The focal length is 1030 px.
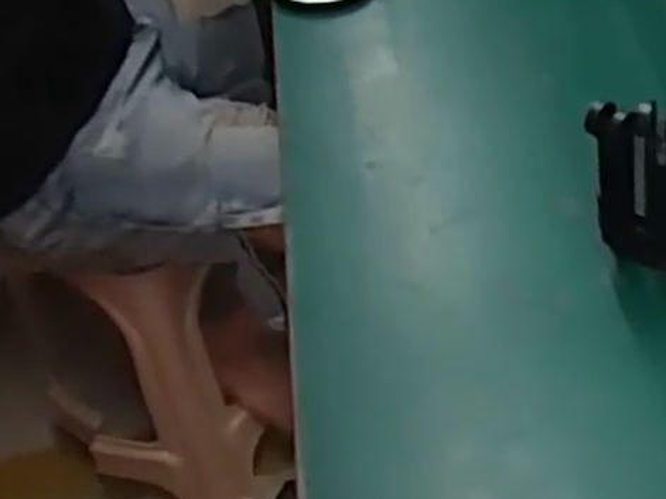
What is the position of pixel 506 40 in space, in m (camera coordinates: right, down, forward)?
(0.156, -0.188, 0.902)

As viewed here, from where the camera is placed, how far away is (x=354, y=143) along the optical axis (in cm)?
76.8

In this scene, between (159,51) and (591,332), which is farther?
(159,51)

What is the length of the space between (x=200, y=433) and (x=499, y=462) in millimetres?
847

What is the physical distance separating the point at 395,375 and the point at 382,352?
22mm

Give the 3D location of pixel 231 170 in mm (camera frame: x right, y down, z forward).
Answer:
(-98, -79, 1034)

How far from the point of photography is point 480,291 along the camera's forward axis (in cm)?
65.5

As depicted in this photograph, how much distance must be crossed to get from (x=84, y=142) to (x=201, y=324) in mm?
361

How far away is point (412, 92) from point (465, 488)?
41.9cm

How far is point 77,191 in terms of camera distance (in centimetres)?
103.4

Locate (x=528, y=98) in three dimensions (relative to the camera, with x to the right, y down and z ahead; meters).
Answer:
(0.169, -0.131, 0.873)

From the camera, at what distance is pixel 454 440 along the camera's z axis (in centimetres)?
57.9

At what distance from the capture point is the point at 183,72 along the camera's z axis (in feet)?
3.971

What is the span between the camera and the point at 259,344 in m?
1.313

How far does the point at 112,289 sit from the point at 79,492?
0.357 m

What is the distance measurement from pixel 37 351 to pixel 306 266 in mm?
835

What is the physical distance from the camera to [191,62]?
1.210 meters

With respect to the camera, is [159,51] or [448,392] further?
[159,51]

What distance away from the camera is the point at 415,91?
890 mm

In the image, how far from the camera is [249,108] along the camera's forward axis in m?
1.093
